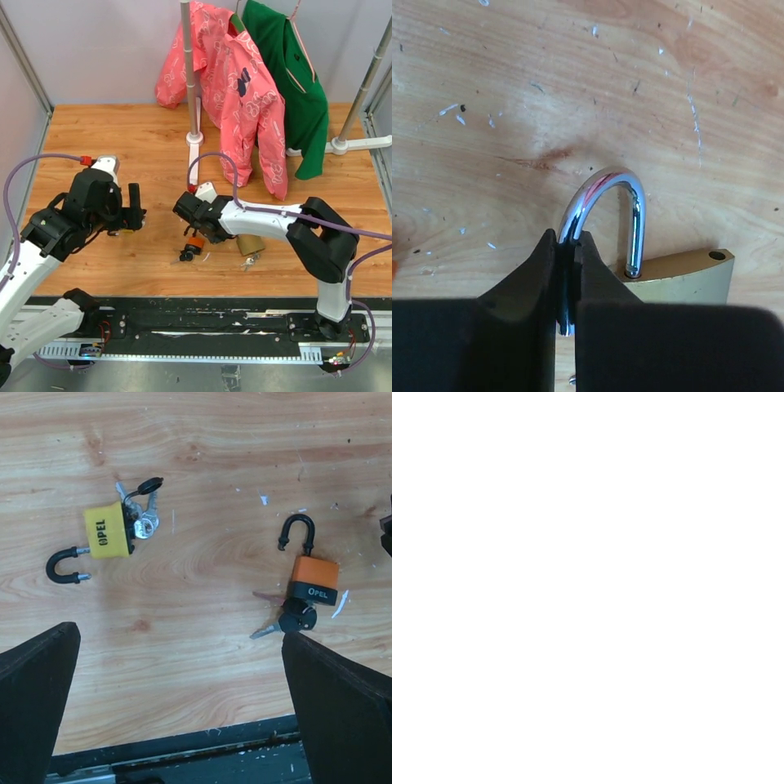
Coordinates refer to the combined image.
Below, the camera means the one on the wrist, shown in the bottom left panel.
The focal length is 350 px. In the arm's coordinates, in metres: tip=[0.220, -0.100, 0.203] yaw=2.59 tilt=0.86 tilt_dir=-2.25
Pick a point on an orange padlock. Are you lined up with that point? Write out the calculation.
Orange padlock: pixel (314, 578)
Going straight down, the gripper lands at: (152, 606)
Gap right in the image ≈ 0.154 m
Gap up in the image ≈ 0.030 m
Image right, in the arm's axes = (cos(yaw), sin(yaw)) = (cos(2.59), sin(2.59)) = (-0.852, 0.524)
Image up, in the arm's axes = (-sin(yaw), cos(yaw)) = (-0.524, -0.852)
Move = gap right × image right + gap up × image up = 0.154 × (-0.852, 0.524) + 0.030 × (-0.524, -0.852) = (-0.147, 0.055) m
Goal = tip + move = (0.220, -0.100) + (-0.147, 0.055) = (0.073, -0.045) m
Length of the move = √((-0.147)² + 0.055²) = 0.157 m
Lined up (within 0.02 m)? 0.157 ≥ 0.02, so no
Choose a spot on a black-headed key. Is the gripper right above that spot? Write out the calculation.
Black-headed key: pixel (295, 621)
Going straight down, the gripper lands at: (152, 606)
Gap right in the image ≈ 0.138 m
Gap up in the image ≈ -0.011 m
Image right, in the arm's axes = (cos(yaw), sin(yaw)) = (cos(2.59), sin(2.59)) = (-0.852, 0.524)
Image up, in the arm's axes = (-sin(yaw), cos(yaw)) = (-0.524, -0.852)
Move = gap right × image right + gap up × image up = 0.138 × (-0.852, 0.524) + (-0.011) × (-0.524, -0.852) = (-0.112, 0.082) m
Goal = tip + move = (0.220, -0.100) + (-0.112, 0.082) = (0.108, -0.018) m
Length of the move = √((-0.112)² + 0.082²) = 0.139 m
Lined up (within 0.02 m)? 0.139 ≥ 0.02, so no
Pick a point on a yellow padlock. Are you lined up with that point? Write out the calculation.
Yellow padlock: pixel (106, 531)
Going straight down, the gripper lands at: (152, 606)
Gap right in the image ≈ -0.043 m
Gap up in the image ≈ 0.066 m
Image right, in the arm's axes = (cos(yaw), sin(yaw)) = (cos(2.59), sin(2.59)) = (-0.852, 0.524)
Image up, in the arm's axes = (-sin(yaw), cos(yaw)) = (-0.524, -0.852)
Move = gap right × image right + gap up × image up = -0.043 × (-0.852, 0.524) + 0.066 × (-0.524, -0.852) = (0.002, -0.079) m
Goal = tip + move = (0.220, -0.100) + (0.002, -0.079) = (0.222, -0.179) m
Length of the move = √(0.002² + (-0.079)²) = 0.079 m
Lined up (within 0.02 m)? 0.079 ≥ 0.02, so no
